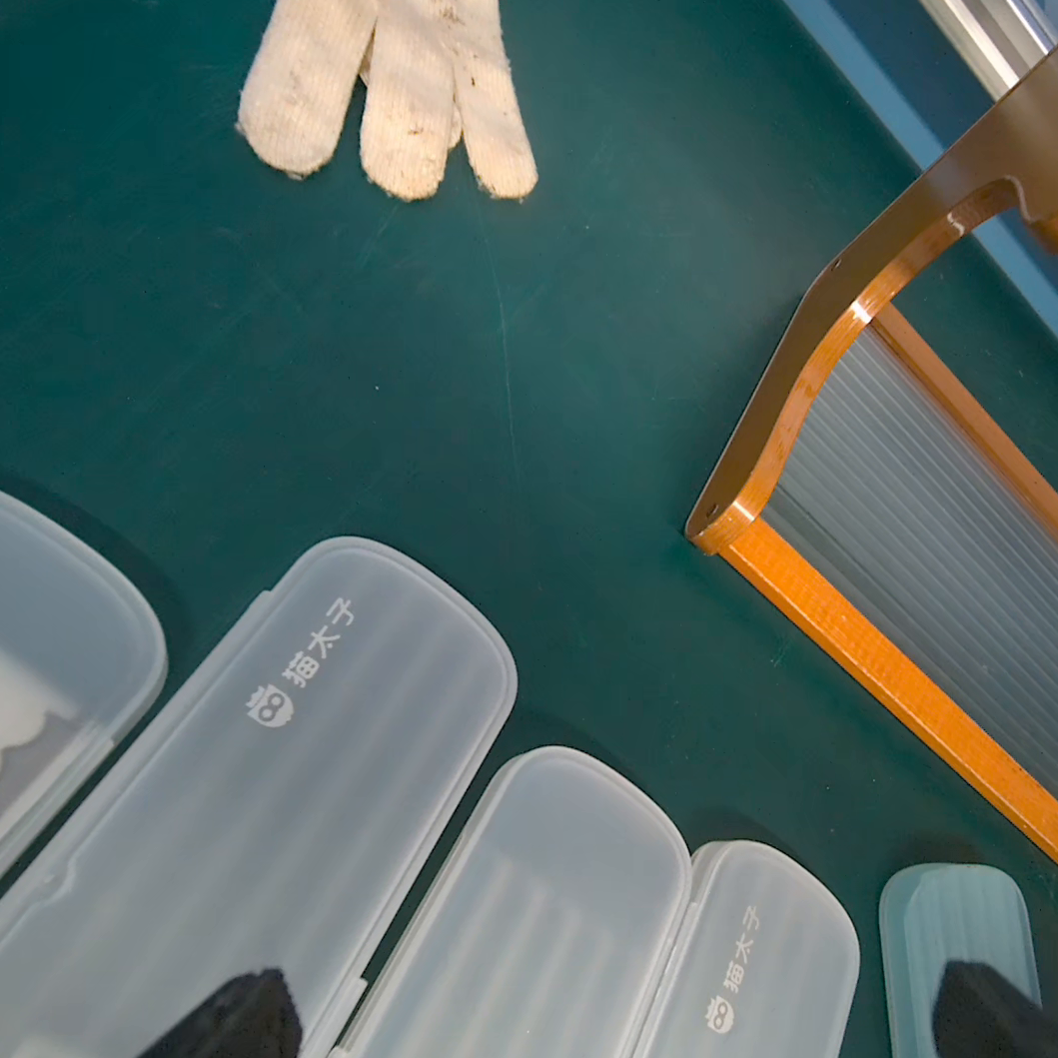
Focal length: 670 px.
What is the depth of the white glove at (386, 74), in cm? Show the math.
True size ≈ 9.9 cm
Edge pixels: (248, 74), (511, 74)
Apparent size = 511 - 248 = 263 px
Depth = focal length × true size / apparent size = 670 × 9.9 / 263 = 25.2 cm
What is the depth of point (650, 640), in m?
0.25
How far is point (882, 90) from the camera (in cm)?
41.7
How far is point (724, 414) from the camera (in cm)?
29.6
